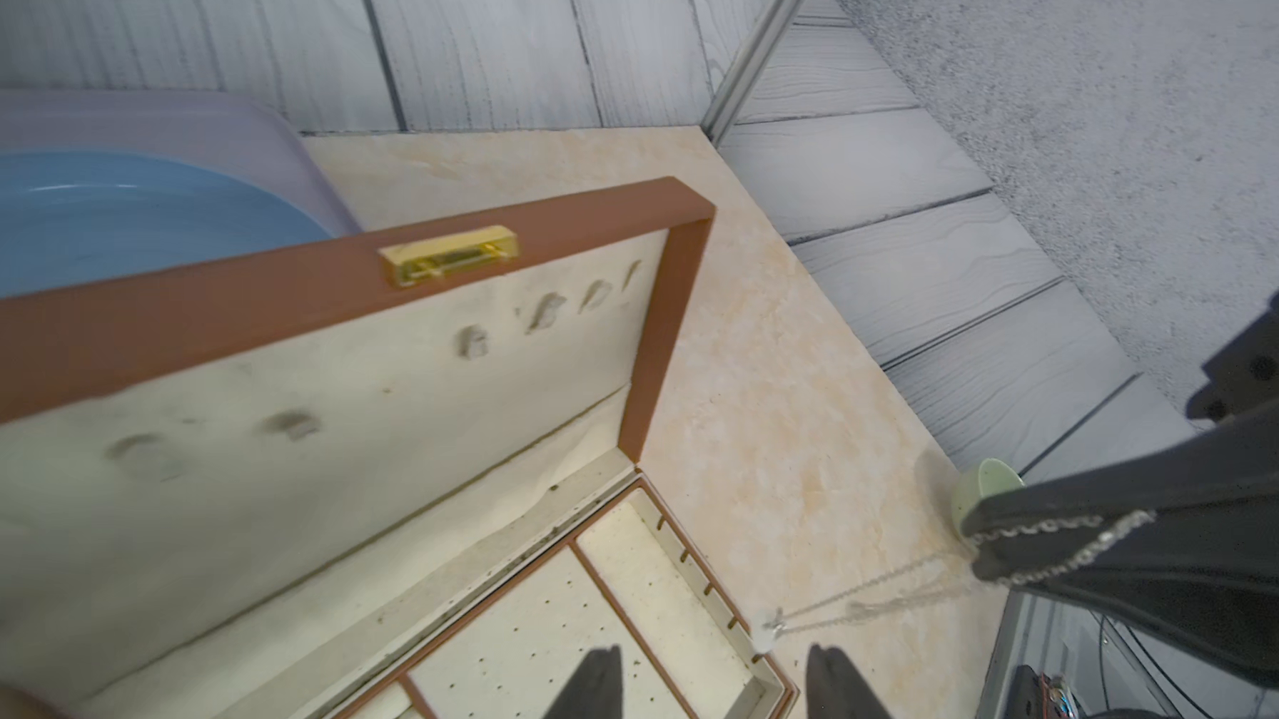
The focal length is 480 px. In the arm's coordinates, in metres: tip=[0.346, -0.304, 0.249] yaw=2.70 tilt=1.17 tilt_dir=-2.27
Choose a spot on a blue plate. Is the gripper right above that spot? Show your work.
Blue plate: at (140, 230)
Where the gripper would land: (507, 717)
Gap right in the image ≈ -0.238 m
Gap up in the image ≈ 0.213 m
Image right, in the arm's axes = (cos(yaw), sin(yaw)) = (cos(2.70), sin(2.70)) = (-0.904, 0.427)
Image up, in the arm's axes = (-sin(yaw), cos(yaw)) = (-0.427, -0.904)
Move = gap right * image right + gap up * image up = -0.238 * (-0.904, 0.427) + 0.213 * (-0.427, -0.904) = (0.124, -0.294) m
New position = tip + move = (0.346, -0.304) + (0.124, -0.294) = (0.470, -0.598) m
Distance to move = sqrt(0.124^2 + (-0.294)^2) = 0.319 m
Lined up (within 0.02 m)? 0.319 >= 0.02, so no
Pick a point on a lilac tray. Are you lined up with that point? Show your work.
Lilac tray: at (216, 133)
Where the gripper would land: (507, 717)
Gap right in the image ≈ -0.245 m
Gap up in the image ≈ 0.301 m
Image right, in the arm's axes = (cos(yaw), sin(yaw)) = (cos(2.70), sin(2.70)) = (-0.904, 0.427)
Image up, in the arm's axes = (-sin(yaw), cos(yaw)) = (-0.427, -0.904)
Move = gap right * image right + gap up * image up = -0.245 * (-0.904, 0.427) + 0.301 * (-0.427, -0.904) = (0.093, -0.377) m
New position = tip + move = (0.346, -0.304) + (0.093, -0.377) = (0.439, -0.681) m
Distance to move = sqrt(0.093^2 + (-0.377)^2) = 0.388 m
Lined up (within 0.02 m)? 0.388 >= 0.02, so no
